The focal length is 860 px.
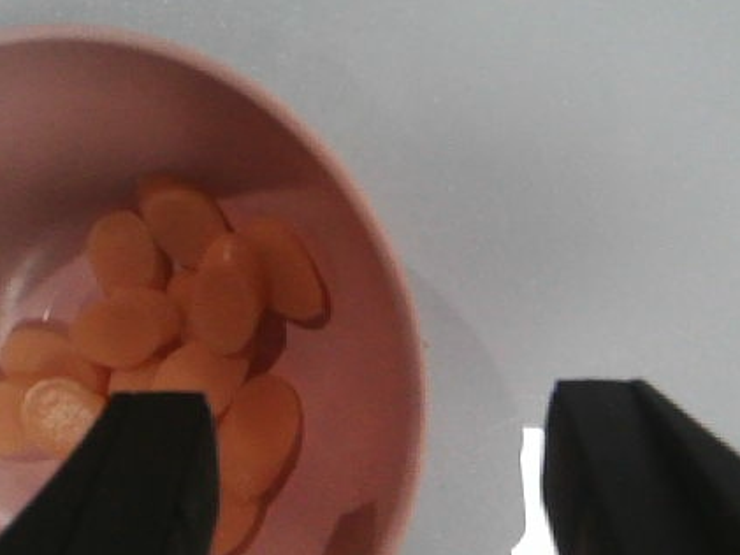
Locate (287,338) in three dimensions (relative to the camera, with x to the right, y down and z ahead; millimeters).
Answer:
(-20, 15, 210)

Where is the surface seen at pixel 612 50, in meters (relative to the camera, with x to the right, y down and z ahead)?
(0.060, -0.056, 0.212)

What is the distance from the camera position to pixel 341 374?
0.644 ft

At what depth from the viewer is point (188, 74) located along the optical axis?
16.8cm

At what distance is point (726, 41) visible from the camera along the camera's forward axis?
0.21 meters

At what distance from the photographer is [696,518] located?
3.47 inches

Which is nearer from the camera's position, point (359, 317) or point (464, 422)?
point (359, 317)

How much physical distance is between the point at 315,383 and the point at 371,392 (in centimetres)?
2.2

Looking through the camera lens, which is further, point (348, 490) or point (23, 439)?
point (23, 439)

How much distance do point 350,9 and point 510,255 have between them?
74 mm

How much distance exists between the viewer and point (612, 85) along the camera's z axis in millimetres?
212

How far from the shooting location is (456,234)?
21.6 centimetres

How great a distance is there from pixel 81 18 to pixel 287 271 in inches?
3.44

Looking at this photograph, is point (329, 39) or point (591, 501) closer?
point (591, 501)

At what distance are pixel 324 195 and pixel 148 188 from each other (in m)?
0.05

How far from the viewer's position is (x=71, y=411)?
0.21 metres

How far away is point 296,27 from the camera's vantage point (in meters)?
0.22

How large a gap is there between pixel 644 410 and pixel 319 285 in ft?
0.34

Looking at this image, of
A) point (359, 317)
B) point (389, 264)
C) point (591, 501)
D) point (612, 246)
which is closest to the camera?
point (591, 501)

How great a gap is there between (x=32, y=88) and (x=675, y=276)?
155 millimetres

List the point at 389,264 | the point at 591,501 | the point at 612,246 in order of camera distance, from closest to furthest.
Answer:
the point at 591,501 → the point at 389,264 → the point at 612,246

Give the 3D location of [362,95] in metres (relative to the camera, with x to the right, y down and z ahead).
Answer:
(-0.002, -0.046, 0.216)

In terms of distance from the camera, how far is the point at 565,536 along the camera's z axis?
0.11 metres
